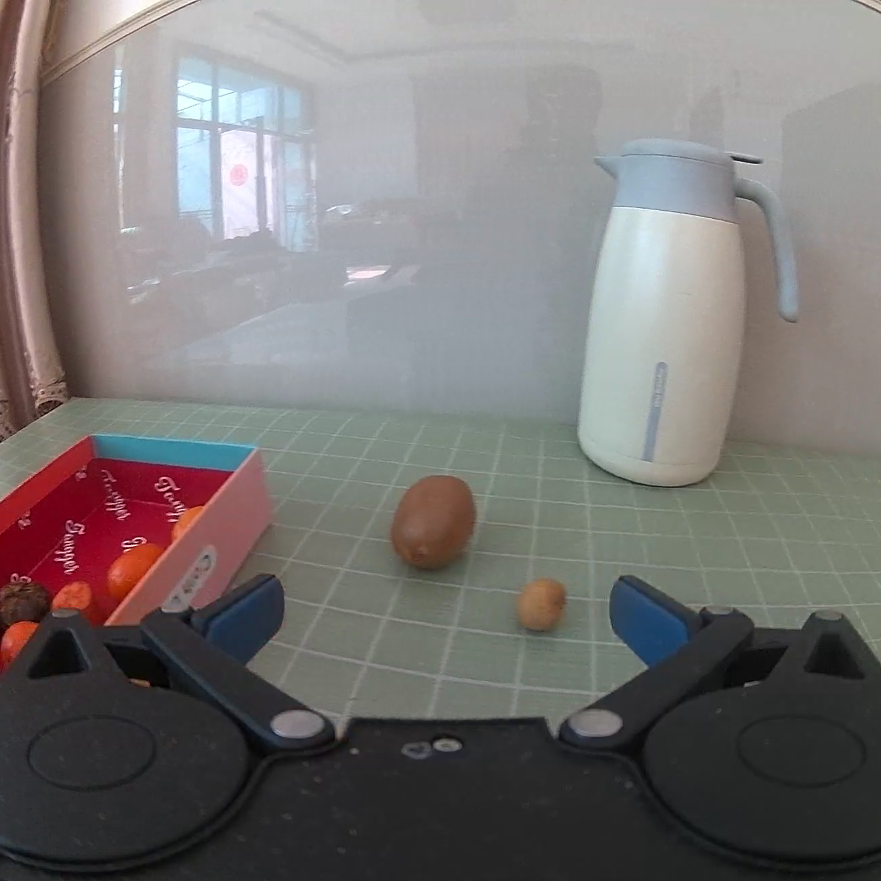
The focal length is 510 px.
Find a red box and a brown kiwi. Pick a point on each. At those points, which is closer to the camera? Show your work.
Red box: pixel (112, 493), depth ≈ 34.0 cm
Brown kiwi: pixel (435, 512), depth ≈ 27.4 cm
Compare the depths: 27.4 < 34.0
Closer: brown kiwi
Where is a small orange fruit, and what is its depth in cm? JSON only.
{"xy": [130, 567], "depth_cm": 22.0}
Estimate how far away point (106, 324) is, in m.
0.558
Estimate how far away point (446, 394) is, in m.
0.505
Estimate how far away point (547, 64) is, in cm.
34.4
